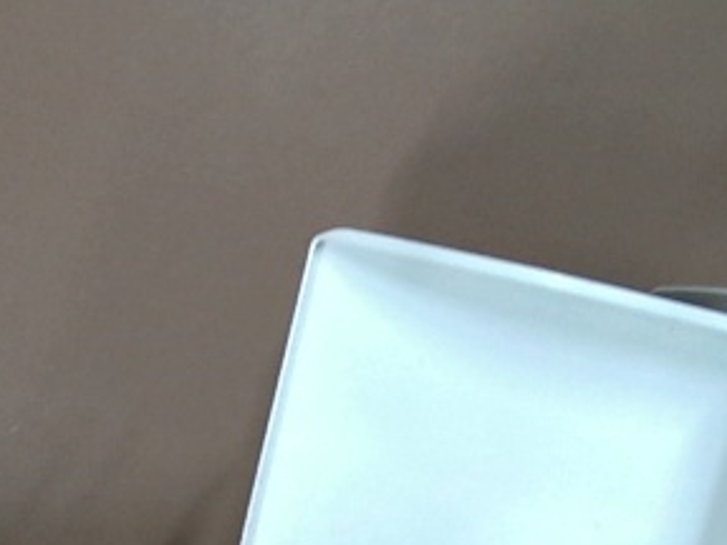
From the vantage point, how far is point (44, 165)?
43.9 centimetres

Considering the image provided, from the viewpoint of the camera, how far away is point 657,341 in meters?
0.36

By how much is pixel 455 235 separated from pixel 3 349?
0.21m

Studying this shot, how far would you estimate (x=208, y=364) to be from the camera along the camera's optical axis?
0.45 m

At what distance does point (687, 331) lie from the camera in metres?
0.33

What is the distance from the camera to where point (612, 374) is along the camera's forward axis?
0.38 metres

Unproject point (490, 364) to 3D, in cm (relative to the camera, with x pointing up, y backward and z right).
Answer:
(-3.5, -37.4, 4.8)

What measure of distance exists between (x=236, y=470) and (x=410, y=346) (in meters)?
0.13

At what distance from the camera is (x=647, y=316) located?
325 millimetres

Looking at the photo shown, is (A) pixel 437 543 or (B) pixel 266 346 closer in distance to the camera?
(A) pixel 437 543

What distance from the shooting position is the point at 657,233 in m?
0.46

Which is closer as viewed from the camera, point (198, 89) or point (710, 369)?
point (710, 369)

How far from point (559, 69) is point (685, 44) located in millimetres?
56

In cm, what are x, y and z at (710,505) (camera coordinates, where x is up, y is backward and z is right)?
(-9.0, -37.9, 13.3)

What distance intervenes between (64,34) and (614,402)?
0.923ft

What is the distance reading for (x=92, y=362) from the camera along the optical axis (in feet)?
1.46

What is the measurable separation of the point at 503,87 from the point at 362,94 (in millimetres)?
62

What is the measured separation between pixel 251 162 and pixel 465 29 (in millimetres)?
110

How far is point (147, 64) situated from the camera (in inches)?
17.34

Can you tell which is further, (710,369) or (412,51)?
(412,51)

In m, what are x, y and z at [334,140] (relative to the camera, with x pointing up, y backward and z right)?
(0.058, -0.448, -0.014)
